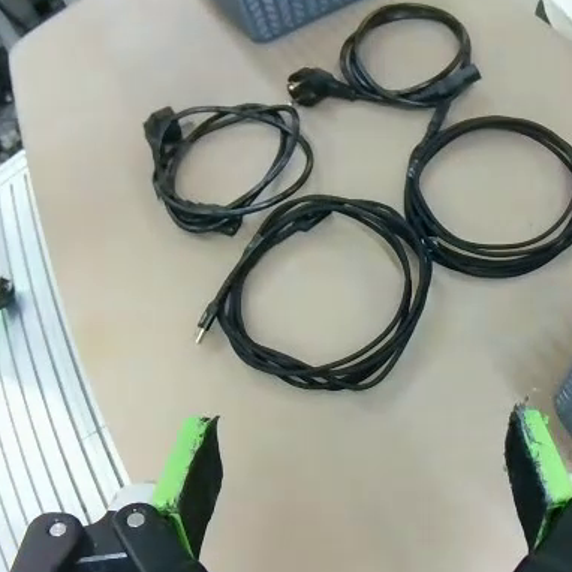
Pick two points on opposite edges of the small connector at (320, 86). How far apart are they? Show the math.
Real size ~ 6.0 cm
Edge pixels: (288, 86), (348, 86)
Size in the image = 348 - 288 = 60 px
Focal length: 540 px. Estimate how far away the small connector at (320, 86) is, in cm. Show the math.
Depth = focal length * real size / size in the image = 540 * 6.0 / 60 = 54.0 cm
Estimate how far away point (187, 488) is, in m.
0.112
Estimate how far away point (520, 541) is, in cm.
33.9
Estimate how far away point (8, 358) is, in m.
0.606
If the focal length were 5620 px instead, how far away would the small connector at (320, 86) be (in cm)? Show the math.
Depth = focal length * real size / size in the image = 5620 * 6.0 / 60 = 562.0 cm
